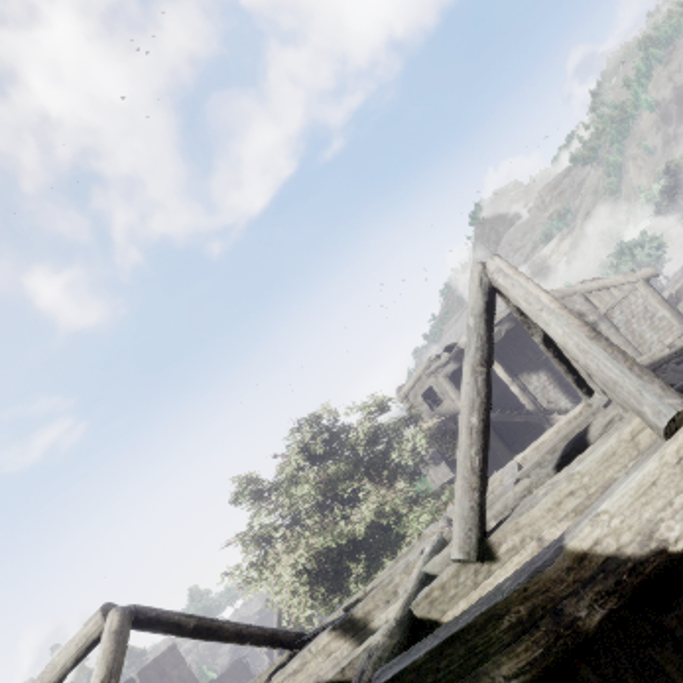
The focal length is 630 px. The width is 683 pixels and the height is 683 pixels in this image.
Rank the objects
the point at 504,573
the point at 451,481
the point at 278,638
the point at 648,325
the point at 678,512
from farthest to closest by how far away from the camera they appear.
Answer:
1. the point at 451,481
2. the point at 648,325
3. the point at 278,638
4. the point at 504,573
5. the point at 678,512

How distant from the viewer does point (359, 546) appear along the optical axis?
72.7 feet

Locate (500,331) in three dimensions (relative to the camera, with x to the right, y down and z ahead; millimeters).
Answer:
(7307, -433, 27663)

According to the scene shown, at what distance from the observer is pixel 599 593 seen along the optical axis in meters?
5.65

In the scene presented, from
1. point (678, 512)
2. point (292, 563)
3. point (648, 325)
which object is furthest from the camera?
point (648, 325)

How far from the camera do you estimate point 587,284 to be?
93.1 feet

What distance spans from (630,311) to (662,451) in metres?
24.5

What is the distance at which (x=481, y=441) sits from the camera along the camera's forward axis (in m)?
8.96

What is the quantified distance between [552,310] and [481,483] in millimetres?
2620

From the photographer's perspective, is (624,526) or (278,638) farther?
(278,638)

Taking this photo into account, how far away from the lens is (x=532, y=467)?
12.0m

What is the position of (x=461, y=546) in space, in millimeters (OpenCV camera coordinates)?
(1659, 2744, 8360)

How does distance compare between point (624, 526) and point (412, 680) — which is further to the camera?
point (412, 680)

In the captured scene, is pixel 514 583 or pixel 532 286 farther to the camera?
pixel 532 286

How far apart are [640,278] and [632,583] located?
2462cm

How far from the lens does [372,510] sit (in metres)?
21.9

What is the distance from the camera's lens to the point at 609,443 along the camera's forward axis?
8.05m

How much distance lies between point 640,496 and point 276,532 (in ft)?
67.8

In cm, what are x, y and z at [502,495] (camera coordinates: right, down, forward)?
(290, 271, 1090)

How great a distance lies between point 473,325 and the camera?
32.1 ft

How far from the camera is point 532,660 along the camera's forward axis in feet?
19.0

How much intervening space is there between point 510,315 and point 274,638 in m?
17.7

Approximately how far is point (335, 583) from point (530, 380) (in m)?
12.9
